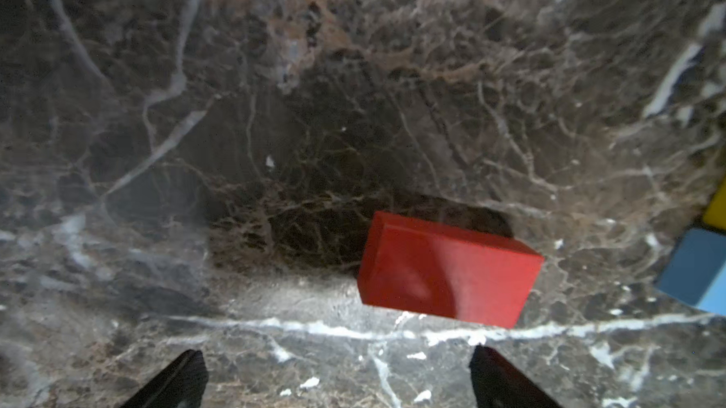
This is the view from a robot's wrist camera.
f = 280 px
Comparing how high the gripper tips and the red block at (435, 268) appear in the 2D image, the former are lower.
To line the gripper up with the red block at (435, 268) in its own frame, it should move 1 in to the right and 1 in up.
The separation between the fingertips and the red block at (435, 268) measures 2 in.
